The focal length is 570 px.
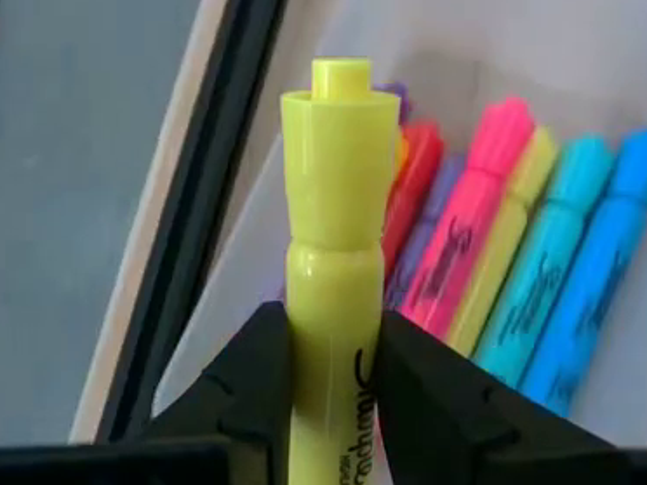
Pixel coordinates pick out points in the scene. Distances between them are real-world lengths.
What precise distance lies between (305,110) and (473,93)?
0.566ft

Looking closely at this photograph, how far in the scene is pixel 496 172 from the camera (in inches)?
8.08

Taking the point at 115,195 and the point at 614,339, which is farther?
the point at 115,195

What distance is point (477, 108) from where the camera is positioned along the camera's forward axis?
236 millimetres

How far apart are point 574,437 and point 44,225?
1356mm

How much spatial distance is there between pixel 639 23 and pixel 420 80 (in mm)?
91

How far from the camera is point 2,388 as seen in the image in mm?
1195

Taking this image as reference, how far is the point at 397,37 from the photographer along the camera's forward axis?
0.809ft

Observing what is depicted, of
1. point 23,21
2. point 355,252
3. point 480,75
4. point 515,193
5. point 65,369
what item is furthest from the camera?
point 23,21

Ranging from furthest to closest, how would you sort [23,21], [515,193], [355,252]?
[23,21], [515,193], [355,252]

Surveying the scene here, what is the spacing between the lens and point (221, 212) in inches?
9.36

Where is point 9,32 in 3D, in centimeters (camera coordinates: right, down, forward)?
(-78.5, -52.6, 134.4)

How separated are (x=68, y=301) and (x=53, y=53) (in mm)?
606

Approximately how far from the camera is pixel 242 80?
246 millimetres

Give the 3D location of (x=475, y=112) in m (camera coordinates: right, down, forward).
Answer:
(0.062, -0.054, 0.236)

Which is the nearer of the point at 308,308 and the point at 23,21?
the point at 308,308

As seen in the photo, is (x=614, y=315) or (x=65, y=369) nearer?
(x=614, y=315)

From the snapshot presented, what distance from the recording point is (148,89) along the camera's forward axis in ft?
4.085

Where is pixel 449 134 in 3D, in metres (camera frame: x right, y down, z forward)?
(0.051, -0.044, 0.234)

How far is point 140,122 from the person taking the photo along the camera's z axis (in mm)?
1235

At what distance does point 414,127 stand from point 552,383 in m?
0.104

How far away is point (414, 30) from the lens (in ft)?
0.809
